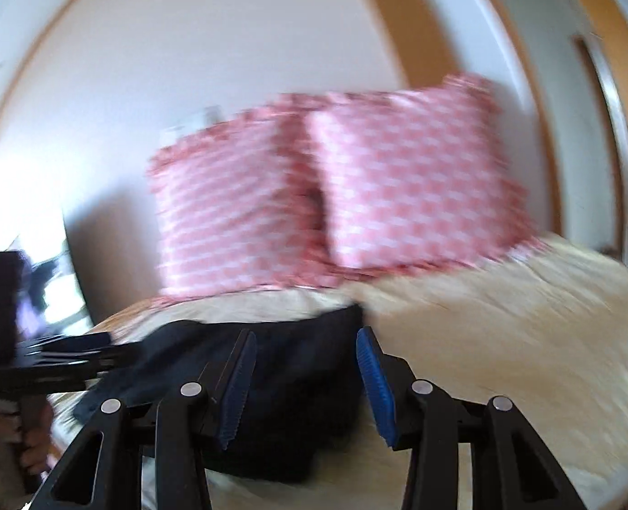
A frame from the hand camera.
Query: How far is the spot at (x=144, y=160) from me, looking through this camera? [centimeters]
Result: about 73.3 centimeters
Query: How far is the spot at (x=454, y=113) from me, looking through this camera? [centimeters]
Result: about 43.2 centimeters
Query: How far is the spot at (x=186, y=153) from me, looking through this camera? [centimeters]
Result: about 66.0 centimeters
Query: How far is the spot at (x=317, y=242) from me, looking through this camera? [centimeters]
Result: about 60.3 centimeters
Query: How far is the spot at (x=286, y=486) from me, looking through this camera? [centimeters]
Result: about 13.8 centimeters
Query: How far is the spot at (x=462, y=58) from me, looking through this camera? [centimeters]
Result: about 49.6 centimeters
